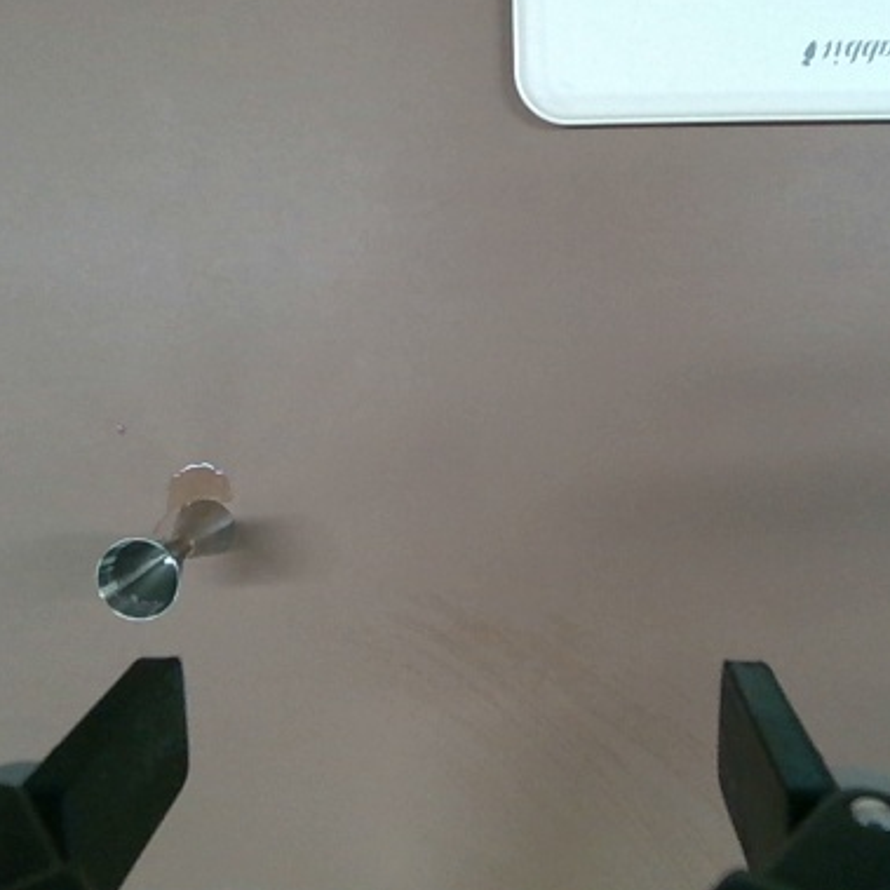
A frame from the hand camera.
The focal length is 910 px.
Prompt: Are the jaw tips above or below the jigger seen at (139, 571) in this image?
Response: Below

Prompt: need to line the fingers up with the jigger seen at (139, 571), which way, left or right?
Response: Left

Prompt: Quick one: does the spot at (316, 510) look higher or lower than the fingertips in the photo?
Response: Higher

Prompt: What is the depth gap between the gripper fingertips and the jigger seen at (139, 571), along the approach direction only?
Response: 34.6cm

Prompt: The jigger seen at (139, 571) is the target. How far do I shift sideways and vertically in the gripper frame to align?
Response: Left 20.1cm and down 8.2cm

